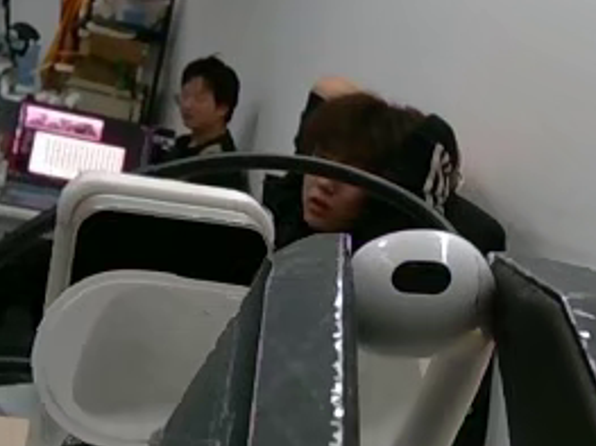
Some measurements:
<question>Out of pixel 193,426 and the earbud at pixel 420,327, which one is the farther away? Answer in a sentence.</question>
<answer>The earbud at pixel 420,327 is more distant.</answer>
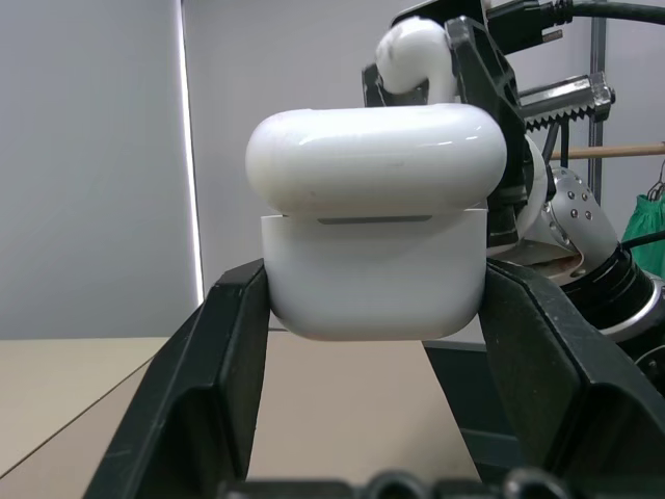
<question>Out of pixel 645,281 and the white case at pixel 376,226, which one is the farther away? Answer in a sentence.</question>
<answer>Pixel 645,281 is more distant.</answer>
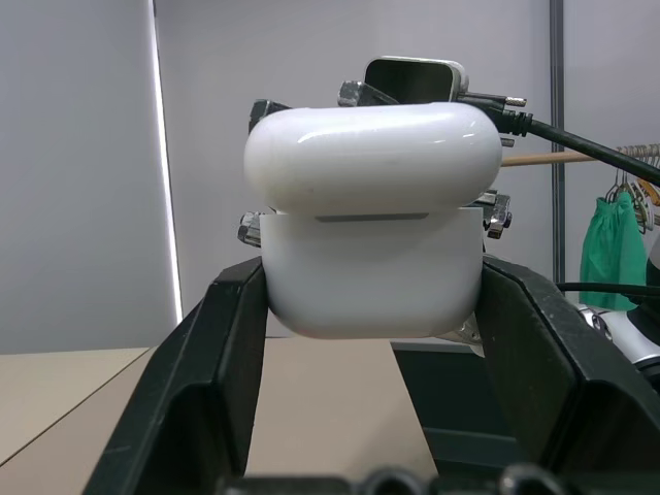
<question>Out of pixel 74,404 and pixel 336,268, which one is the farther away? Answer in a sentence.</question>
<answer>Pixel 74,404 is more distant.</answer>
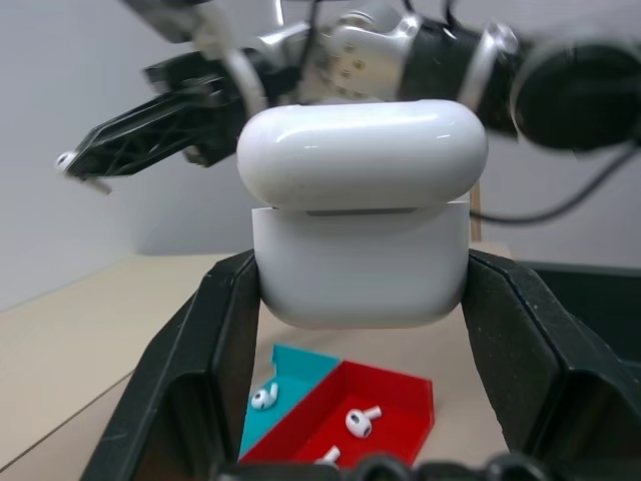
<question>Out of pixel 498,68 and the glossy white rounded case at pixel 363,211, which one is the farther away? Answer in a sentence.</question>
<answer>Pixel 498,68 is more distant.</answer>
